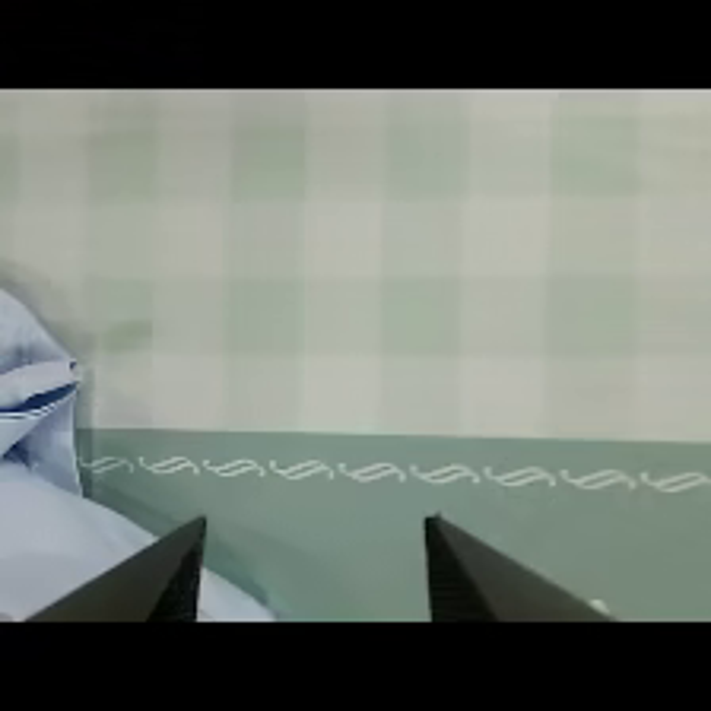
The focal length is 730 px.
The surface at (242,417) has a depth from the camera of 37.2 centimetres.
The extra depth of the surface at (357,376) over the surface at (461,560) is 19.9 centimetres.
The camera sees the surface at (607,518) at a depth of 33.6 centimetres.
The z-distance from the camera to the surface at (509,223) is 35.4 centimetres.
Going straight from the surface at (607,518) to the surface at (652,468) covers 3.1 centimetres.
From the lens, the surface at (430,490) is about 35.3 centimetres away.
